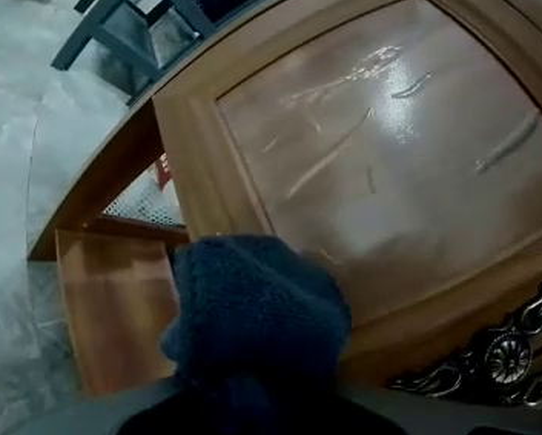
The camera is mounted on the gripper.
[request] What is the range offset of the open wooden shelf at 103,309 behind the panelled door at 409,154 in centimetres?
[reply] The open wooden shelf at 103,309 is more remote from the camera than the panelled door at 409,154 by 16.8 cm.
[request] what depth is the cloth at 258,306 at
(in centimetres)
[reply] Measured from the camera, the cloth at 258,306 is 7.9 cm away.
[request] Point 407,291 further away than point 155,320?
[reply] Nope
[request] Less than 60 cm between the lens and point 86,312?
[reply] Yep
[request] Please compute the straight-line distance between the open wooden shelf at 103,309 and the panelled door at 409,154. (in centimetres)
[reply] A string stretched from the open wooden shelf at 103,309 to the panelled door at 409,154 would measure 40.4 cm.
